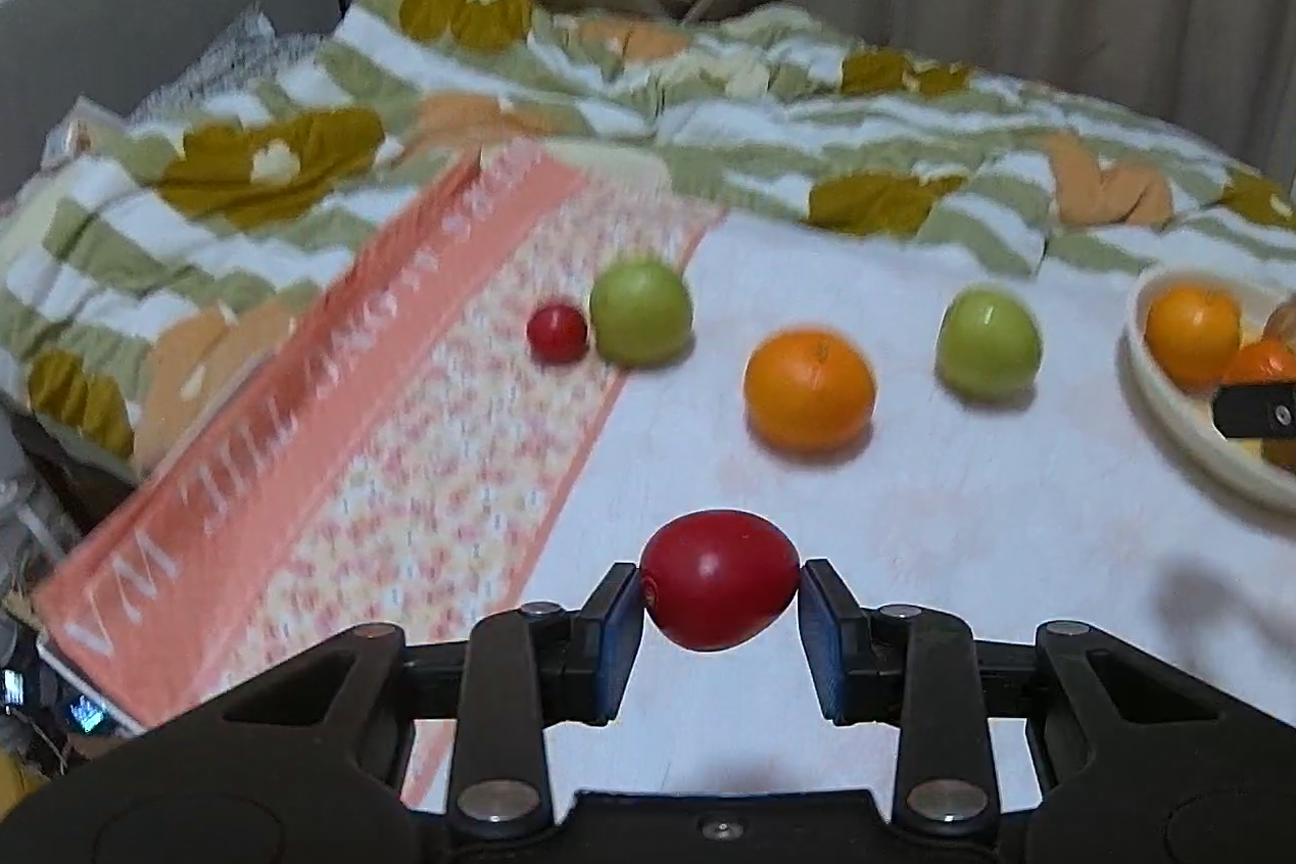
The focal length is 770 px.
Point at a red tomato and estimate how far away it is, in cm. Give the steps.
Location: (718, 574)
Endpoints: (711, 511), (732, 645)
Apparent span = √((732 − 711)² + (645 − 511)²) = 136 px
Physical span ≈ 2.7 cm
Distance from the camera = focal length × physical span / apparent span = 770 × 2.7 / 136 = 15.3 cm
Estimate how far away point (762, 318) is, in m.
0.42
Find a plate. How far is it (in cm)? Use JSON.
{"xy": [1234, 464], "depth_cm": 31.0}
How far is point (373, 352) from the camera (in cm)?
39.2
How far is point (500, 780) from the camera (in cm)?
6.5
